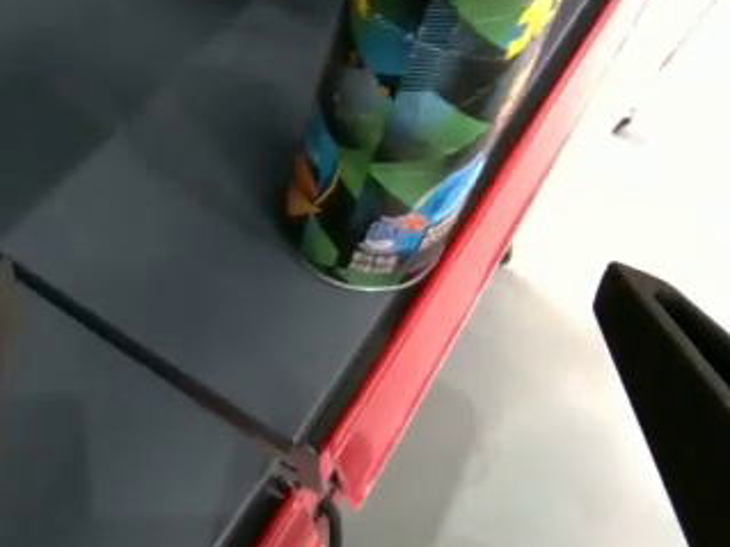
the spot at (x=378, y=40) distance to camera - 227 mm
distance camera to the spot at (x=85, y=488) - 235 mm
more remote of the spot at (x=19, y=129) and the spot at (x=110, y=527) - the spot at (x=19, y=129)
distance from the spot at (x=378, y=40) to the spot at (x=33, y=484) - 175 mm
